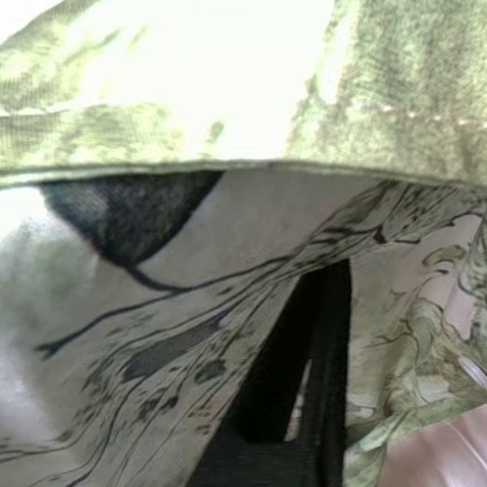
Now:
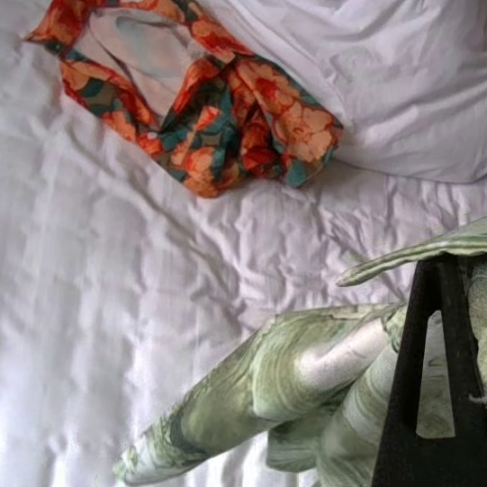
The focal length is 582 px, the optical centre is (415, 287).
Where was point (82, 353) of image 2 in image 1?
out of view
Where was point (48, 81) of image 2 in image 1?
out of view
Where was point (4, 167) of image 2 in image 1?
out of view
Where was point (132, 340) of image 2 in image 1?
out of view
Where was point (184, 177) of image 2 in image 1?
out of view
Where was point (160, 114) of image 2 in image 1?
out of view
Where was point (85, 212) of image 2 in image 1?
out of view
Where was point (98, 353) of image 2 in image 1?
out of view
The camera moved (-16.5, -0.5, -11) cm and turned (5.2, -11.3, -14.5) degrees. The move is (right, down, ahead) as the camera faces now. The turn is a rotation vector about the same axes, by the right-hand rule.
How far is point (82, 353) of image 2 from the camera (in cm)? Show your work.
In image 1: out of view, so can't triangulate
Depth ≈ 65.2 cm
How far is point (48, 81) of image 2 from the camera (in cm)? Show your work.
In image 1: out of view, so can't triangulate
Depth ≈ 81.3 cm
